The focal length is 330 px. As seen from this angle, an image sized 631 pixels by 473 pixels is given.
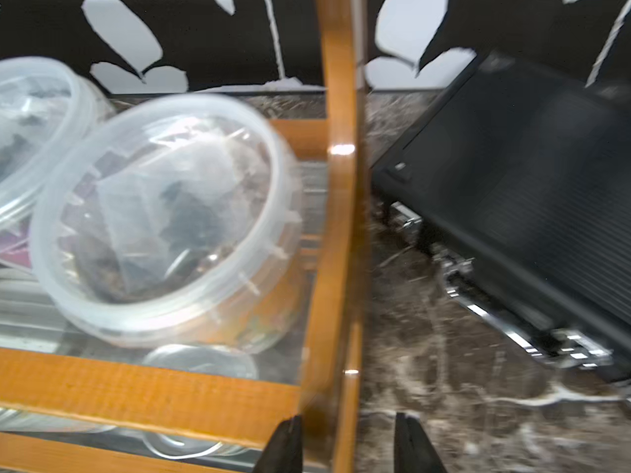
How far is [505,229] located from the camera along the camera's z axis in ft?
0.779

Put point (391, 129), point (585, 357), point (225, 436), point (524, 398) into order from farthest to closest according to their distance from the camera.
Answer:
point (391, 129)
point (524, 398)
point (585, 357)
point (225, 436)

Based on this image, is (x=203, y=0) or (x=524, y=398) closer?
(x=524, y=398)

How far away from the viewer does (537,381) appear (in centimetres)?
23.9

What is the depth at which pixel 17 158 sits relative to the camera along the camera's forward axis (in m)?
0.117

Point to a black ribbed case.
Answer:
(619, 223)

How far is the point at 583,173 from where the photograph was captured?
246mm

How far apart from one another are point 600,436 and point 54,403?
0.319 meters

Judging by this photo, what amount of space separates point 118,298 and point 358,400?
221mm

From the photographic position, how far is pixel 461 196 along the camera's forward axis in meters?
0.257

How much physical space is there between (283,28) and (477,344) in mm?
377

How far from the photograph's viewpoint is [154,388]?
0.129 metres

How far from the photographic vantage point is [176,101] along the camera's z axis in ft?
0.349

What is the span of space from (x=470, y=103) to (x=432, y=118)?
1.55 inches

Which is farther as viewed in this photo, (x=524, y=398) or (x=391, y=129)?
(x=391, y=129)

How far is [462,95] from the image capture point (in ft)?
1.000

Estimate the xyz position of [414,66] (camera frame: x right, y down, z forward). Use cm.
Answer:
(12.4, -19.5, 40.3)

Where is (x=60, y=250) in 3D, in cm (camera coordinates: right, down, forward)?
(-6.4, 0.3, 9.0)
